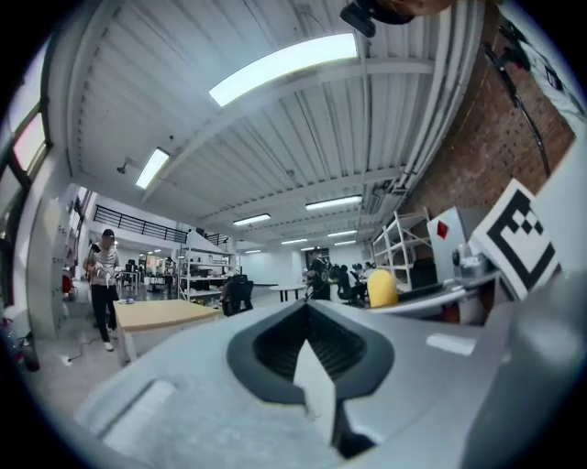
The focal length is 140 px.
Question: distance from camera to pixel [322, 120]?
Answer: 1.31 m

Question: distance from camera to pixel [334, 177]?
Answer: 2.41 m

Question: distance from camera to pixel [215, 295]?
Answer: 3.44 m

